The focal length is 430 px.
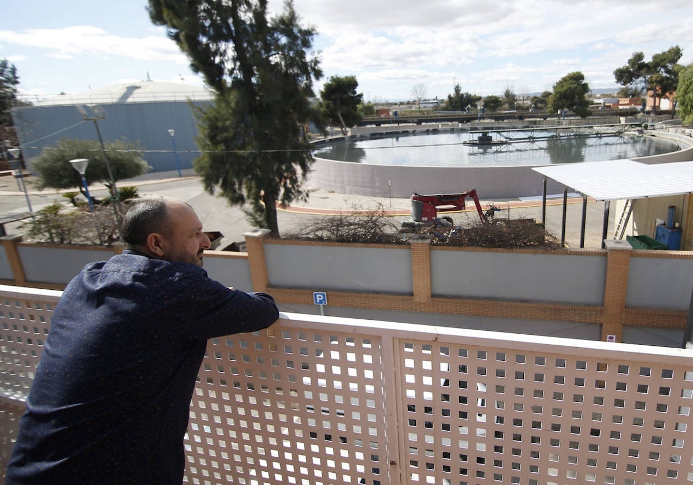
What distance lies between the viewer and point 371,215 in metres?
10.1

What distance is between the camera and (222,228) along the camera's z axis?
18.6m

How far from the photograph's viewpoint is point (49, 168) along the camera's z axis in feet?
69.5

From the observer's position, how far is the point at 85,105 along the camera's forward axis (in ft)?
107

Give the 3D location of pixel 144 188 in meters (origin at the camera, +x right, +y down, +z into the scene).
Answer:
(-13.86, -3.71, 29.69)

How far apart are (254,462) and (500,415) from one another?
1.11 metres

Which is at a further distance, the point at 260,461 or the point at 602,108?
the point at 602,108

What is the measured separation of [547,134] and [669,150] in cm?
1496

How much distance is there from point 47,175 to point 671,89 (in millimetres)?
63240

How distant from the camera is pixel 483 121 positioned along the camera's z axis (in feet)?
204

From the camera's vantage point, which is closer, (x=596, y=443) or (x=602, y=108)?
(x=596, y=443)

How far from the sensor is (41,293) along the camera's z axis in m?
2.05

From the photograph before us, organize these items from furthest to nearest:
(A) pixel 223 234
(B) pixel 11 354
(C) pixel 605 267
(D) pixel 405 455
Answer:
(A) pixel 223 234 > (C) pixel 605 267 > (B) pixel 11 354 > (D) pixel 405 455

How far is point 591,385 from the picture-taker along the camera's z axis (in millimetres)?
1424

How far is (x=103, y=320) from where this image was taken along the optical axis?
1330 mm

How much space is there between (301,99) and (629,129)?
39.1 meters

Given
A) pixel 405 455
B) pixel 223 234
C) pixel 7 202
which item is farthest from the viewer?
pixel 7 202

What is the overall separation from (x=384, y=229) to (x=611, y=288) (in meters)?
4.66

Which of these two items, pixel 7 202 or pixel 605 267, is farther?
pixel 7 202

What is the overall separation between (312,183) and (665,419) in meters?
26.5

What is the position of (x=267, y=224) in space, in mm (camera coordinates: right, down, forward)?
(-2443, -560, 13297)

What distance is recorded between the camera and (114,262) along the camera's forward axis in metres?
1.44

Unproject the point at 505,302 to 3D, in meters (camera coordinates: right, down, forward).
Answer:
(3.14, 1.19, 8.54)
